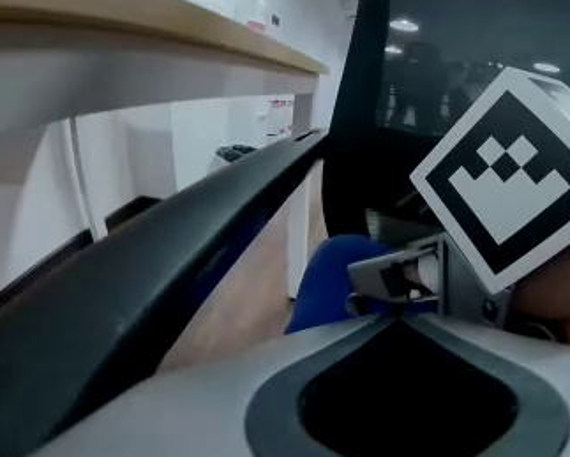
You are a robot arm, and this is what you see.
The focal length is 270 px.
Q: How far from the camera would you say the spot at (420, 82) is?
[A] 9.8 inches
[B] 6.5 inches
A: A
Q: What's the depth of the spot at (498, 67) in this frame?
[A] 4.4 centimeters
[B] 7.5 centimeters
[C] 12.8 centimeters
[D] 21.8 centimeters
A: D
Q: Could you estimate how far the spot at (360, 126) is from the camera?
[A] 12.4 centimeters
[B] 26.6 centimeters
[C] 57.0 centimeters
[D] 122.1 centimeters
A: B
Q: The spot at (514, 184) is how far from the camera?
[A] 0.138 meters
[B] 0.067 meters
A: B
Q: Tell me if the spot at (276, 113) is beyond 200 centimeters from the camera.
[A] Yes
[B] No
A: A
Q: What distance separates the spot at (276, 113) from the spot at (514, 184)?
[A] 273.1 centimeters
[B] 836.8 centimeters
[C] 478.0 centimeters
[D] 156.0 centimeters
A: A
